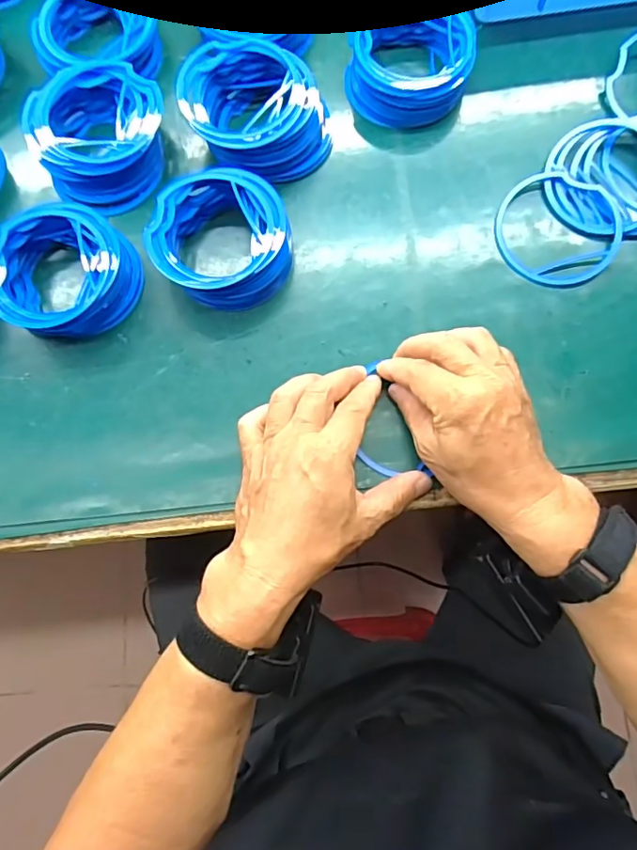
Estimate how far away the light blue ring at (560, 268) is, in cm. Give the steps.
Edge pixels: (493, 229), (623, 229)
True size ≈ 10.1 cm
Size in the image = 623 - 493 = 130 px
Focal length ≈ 520 px
Distance from the camera = focal length · true size / size in the image = 520 · 10.1 / 130 = 40.4 cm
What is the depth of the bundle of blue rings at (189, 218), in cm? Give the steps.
Edge pixels: (144, 239), (291, 239)
True size ≈ 11.2 cm
Size in the image = 291 - 144 = 147 px
Distance from the camera = focal length · true size / size in the image = 520 · 11.2 / 147 = 39.6 cm
